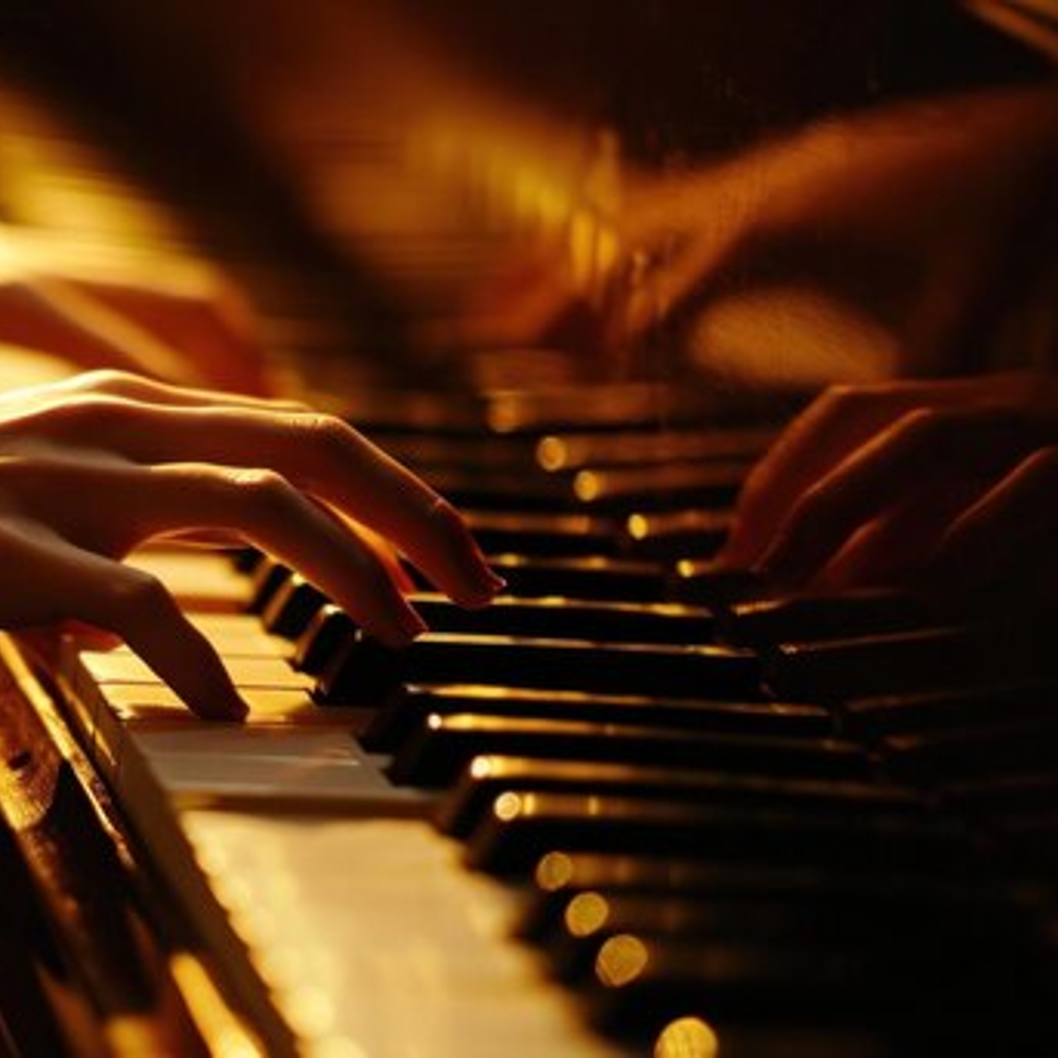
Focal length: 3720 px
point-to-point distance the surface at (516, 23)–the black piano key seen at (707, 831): 13 inches
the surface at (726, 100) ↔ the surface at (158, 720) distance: 7 inches
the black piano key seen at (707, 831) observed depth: 25 inches
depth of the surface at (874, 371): 27 inches
